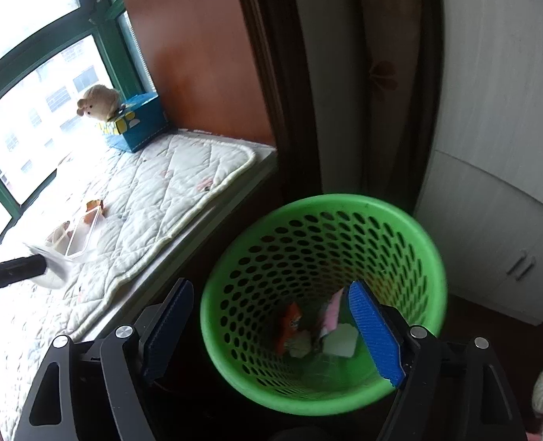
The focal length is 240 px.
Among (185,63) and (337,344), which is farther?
(337,344)

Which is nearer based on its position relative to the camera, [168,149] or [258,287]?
[258,287]

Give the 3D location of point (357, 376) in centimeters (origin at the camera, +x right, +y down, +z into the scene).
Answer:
(14.6, 26.4, 33.3)

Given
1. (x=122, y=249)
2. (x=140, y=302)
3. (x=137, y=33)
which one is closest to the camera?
(x=140, y=302)

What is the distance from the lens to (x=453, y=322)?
1.898 feet

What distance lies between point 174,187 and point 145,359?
299 mm

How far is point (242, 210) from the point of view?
0.330m

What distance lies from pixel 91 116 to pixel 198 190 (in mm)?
374

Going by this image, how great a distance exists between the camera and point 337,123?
0.449 m

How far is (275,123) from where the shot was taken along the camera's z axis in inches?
12.38

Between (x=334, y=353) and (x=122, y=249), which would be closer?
(x=122, y=249)

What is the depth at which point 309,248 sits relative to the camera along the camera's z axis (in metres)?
0.383

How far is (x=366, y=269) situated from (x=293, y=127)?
0.820ft

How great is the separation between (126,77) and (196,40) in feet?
2.124

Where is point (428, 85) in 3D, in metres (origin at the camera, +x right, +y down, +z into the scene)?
(0.359, -0.308, 0.410)

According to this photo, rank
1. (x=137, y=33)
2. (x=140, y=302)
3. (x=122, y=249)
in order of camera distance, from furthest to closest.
(x=137, y=33) > (x=122, y=249) > (x=140, y=302)

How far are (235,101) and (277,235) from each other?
205 mm

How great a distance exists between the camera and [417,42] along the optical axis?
12.91 inches

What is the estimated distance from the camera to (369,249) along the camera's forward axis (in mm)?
341

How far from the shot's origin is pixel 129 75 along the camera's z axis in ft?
2.202

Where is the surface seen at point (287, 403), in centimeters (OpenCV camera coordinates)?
(1.3, 15.4, 16.2)

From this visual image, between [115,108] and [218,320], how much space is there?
1.605ft

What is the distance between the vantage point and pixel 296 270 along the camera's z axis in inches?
15.74
